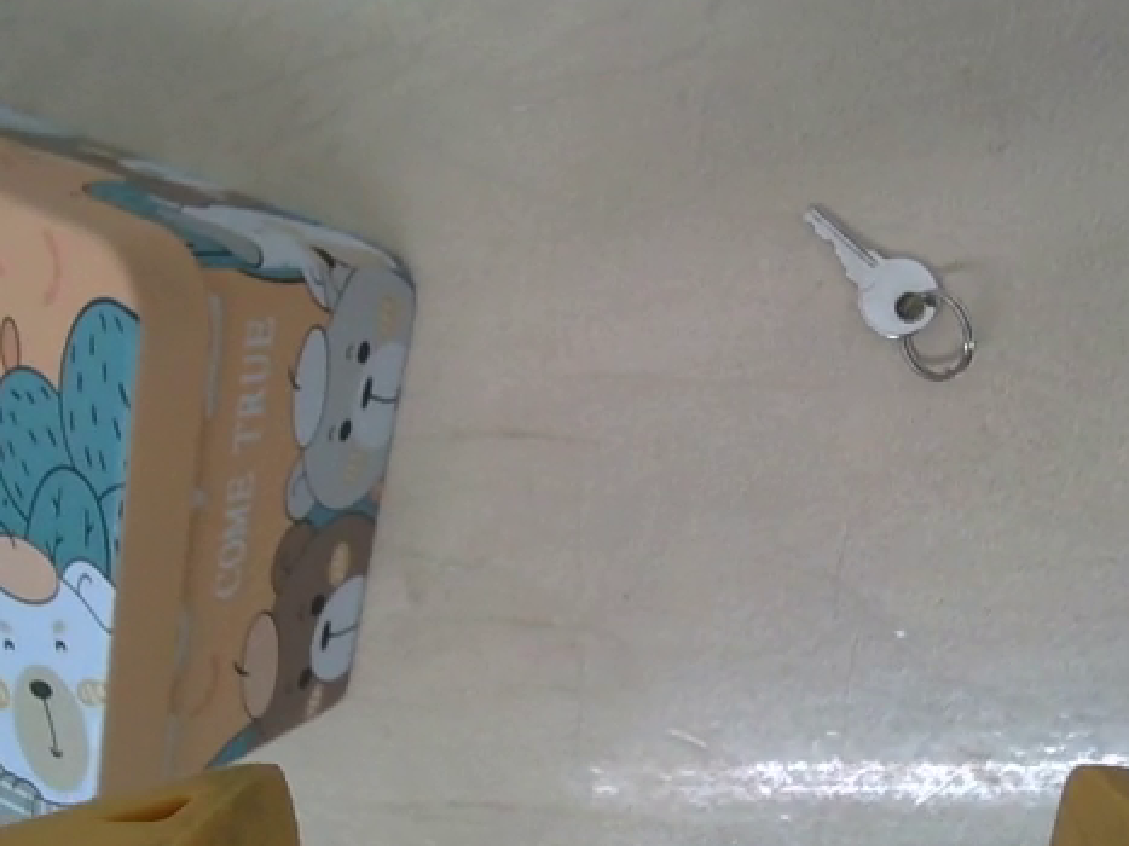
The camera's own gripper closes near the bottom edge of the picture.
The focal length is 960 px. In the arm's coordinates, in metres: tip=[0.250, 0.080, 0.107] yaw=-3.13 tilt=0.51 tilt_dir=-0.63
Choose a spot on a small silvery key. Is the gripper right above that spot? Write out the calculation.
Small silvery key: at (900, 300)
Going straight down, the gripper lands at: (886, 564)
Offset right in the picture ≈ 0.002 m
Offset up in the picture ≈ 0.049 m
Picture right, in the arm's axes = (cos(yaw), sin(yaw)) = (cos(-3.13), sin(-3.13)) = (-1.000, -0.012)
Picture up, in the arm's axes = (-sin(yaw), cos(yaw)) = (0.012, -1.000)
Move = offset right · picture right + offset up · picture up = 0.002 · (-1.000, -0.012) + 0.049 · (0.012, -1.000) = (-0.001, -0.049) m
Goal = tip + move = (0.250, 0.080) + (-0.001, -0.049) = (0.249, 0.031) m
Distance to move = √((-0.001)² + (-0.049)²) = 0.049 m
Lined up (within 0.02 m)? 0.049 ≥ 0.02, so no
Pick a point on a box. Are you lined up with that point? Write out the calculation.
Box: at (153, 363)
Going straight down, the gripper lands at: (886, 564)
Offset right in the picture ≈ -0.108 m
Offset up in the picture ≈ 0.039 m
Picture right, in the arm's axes = (cos(yaw), sin(yaw)) = (cos(-3.13), sin(-3.13)) = (-1.000, -0.012)
Picture up, in the arm's axes = (-sin(yaw), cos(yaw)) = (0.012, -1.000)
Move = offset right · picture right + offset up · picture up = -0.108 · (-1.000, -0.012) + 0.039 · (0.012, -1.000) = (0.108, -0.038) m
Goal = tip + move = (0.250, 0.080) + (0.108, -0.038) = (0.358, 0.042) m
Distance to move = √(0.108² + (-0.038)²) = 0.114 m
Lined up (within 0.02 m)? 0.114 ≥ 0.02, so no
